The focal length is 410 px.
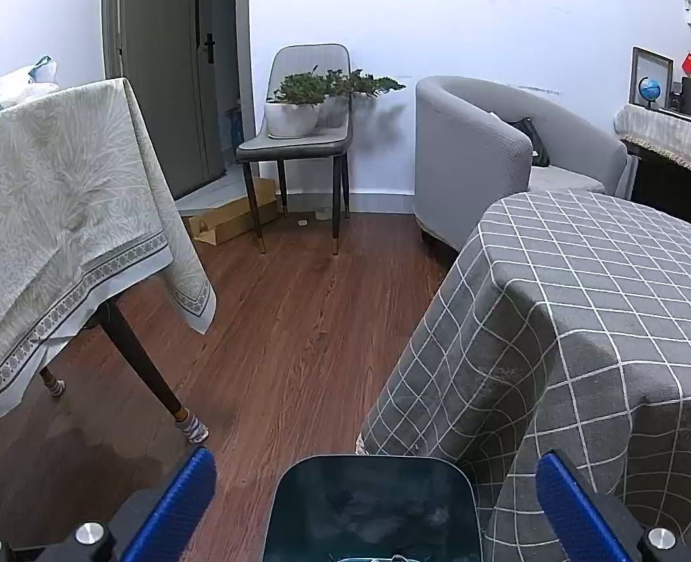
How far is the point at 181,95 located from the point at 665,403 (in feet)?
9.118

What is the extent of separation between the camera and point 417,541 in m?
0.518

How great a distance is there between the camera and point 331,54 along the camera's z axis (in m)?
1.570

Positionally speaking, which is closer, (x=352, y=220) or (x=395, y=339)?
(x=395, y=339)

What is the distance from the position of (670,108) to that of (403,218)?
4.915ft

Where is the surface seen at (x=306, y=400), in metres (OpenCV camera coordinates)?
(-0.092, 0.275, 0.907)

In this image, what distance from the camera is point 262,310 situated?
49.10 inches

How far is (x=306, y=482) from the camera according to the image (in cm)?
44.8

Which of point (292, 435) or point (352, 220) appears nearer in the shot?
point (292, 435)

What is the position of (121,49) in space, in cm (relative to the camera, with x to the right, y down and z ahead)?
(-127.9, -136.3, 177.4)

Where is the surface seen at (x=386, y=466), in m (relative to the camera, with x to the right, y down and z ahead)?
(0.047, 0.218, 0.438)

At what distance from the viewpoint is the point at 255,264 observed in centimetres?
153.0

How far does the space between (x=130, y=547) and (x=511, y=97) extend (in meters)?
1.791

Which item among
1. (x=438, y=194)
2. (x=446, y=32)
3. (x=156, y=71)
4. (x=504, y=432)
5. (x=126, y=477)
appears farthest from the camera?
(x=156, y=71)

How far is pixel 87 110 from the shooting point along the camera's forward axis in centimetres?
39.9

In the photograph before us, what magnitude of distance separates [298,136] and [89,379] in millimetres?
1123

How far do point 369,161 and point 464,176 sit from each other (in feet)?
2.483

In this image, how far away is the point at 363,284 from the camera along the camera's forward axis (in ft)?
4.451

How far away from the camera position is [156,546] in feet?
0.223

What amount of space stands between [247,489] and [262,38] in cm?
180.7

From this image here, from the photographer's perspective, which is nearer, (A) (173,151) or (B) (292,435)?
(B) (292,435)

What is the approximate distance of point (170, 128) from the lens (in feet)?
7.510

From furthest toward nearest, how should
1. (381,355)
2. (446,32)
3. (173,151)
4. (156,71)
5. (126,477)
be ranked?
(173,151), (156,71), (446,32), (381,355), (126,477)
